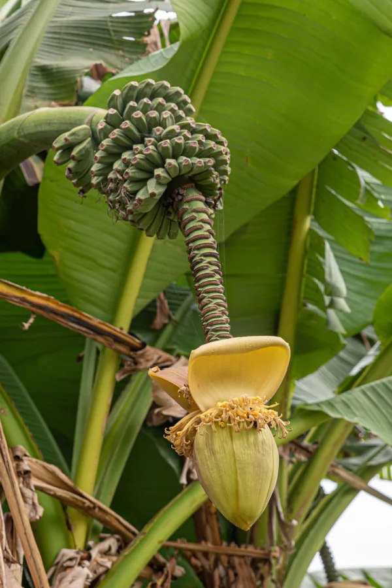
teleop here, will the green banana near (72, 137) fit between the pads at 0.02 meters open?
nope
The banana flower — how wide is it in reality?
0.21 meters
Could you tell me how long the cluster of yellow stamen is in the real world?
0.20 meters
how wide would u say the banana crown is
0.36 meters
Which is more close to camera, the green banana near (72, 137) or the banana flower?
the banana flower
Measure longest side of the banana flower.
0.33 meters
